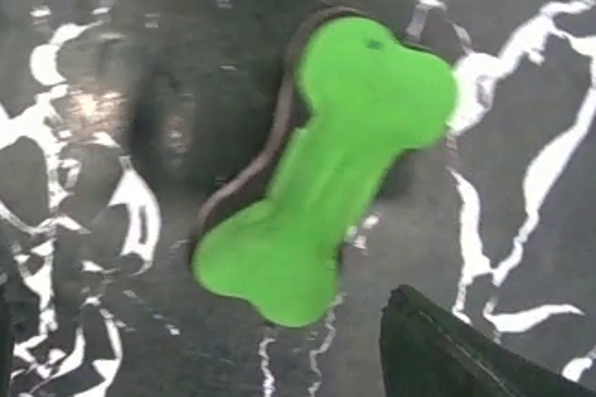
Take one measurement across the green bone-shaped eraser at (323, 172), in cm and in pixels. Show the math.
Physical size ~ 7.1 cm
Edges: (251, 305), (397, 39)
Apparent size = sqrt((397 - 251)**2 + (305 - 39)**2) = 303 px
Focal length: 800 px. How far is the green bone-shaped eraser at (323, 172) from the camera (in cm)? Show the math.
Distance from the camera = focal length * physical size / apparent size = 800 * 7.1 / 303 = 18.7 cm
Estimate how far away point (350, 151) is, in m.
0.179
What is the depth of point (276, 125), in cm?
20.0
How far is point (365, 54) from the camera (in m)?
0.173
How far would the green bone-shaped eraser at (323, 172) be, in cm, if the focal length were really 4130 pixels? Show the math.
Distance from the camera = focal length * physical size / apparent size = 4130 * 7.1 / 303 = 96.8 cm
